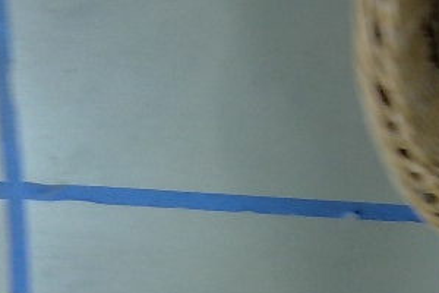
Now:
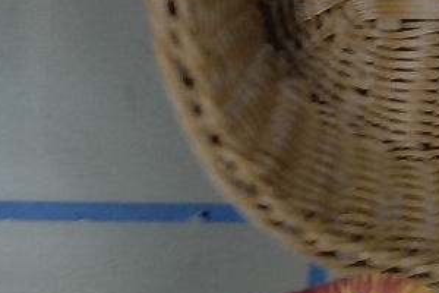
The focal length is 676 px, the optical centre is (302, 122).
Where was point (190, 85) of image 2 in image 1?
[388, 104]
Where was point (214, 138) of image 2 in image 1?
[403, 151]
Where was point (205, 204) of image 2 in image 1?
[358, 203]
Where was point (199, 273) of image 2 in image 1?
[347, 266]
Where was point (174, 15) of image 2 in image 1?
[380, 42]
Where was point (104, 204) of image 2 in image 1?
[267, 200]
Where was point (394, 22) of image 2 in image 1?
out of view
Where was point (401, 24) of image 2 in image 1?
out of view
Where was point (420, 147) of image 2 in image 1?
out of view
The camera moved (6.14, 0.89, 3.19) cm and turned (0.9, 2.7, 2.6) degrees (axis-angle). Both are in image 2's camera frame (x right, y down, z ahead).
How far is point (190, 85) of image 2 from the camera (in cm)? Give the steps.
Match in image 1: (388, 104)
Lens distortion: small
With the camera's turn undone = (388, 104) rotated by (-0.9, -2.7, -2.6) degrees = (355, 112)
Disparity in x = 355 - 190 = 165 px
Pixels from centre = 355 - 302 = 53 px
Depth = (focal length * move right - pixels from centre * move ahead) / disparity = (676 * 6.14 - 53 * 3.19) / 165 = (4150.64 - 169.07) / 165 = 3981.57 / 165 = 24.1 cm
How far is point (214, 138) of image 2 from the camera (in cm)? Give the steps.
Match in image 1: (403, 151)
Lens distortion: small
With the camera's turn undone = (403, 151) rotated by (-0.9, -2.7, -2.6) degrees = (372, 158)
Disparity in x = 372 - 214 = 158 px
Pixels from centre = 372 - 302 = 70 px
Depth = (focal length * move right - pixels from centre * move ahead) / disparity = (676 * 6.14 - 70 * 3.19) / 158 = (4150.64 - 223.3) / 158 = 3927.34 / 158 = 24.9 cm
